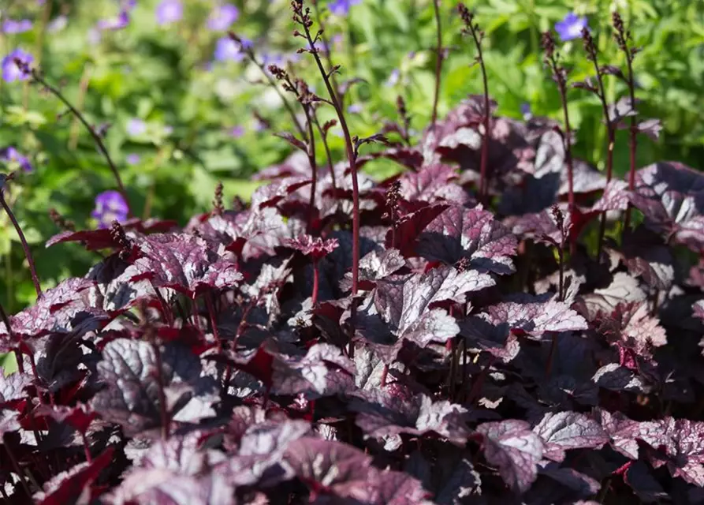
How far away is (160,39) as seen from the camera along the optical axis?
5930mm

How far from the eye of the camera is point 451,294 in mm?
1690

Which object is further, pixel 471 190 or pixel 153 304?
pixel 471 190

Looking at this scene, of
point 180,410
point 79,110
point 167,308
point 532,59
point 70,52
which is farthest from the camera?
point 70,52

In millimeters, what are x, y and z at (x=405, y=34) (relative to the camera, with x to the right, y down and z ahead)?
(279, -1134, 4074)

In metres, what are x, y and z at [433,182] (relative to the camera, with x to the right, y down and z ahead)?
(0.23, -0.20, 2.22)

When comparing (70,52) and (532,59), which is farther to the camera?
(70,52)

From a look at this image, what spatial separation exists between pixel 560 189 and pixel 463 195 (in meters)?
0.43

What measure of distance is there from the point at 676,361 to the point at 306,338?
103cm

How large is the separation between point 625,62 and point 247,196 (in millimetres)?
1934

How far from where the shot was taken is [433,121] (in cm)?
258

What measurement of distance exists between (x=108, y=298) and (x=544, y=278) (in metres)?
1.22

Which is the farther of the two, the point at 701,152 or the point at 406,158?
the point at 701,152

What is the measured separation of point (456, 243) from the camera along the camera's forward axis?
1899 millimetres

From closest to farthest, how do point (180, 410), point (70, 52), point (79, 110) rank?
1. point (180, 410)
2. point (79, 110)
3. point (70, 52)

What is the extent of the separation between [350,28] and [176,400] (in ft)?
10.4

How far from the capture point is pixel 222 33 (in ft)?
20.0

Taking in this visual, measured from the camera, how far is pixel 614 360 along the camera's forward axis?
1.98 metres

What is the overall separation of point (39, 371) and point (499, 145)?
1519mm

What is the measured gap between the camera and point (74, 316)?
1732 millimetres

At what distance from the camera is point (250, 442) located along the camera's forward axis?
54.0 inches

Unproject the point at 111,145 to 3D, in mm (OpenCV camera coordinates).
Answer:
(-1336, -593, 4352)

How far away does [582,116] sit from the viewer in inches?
121
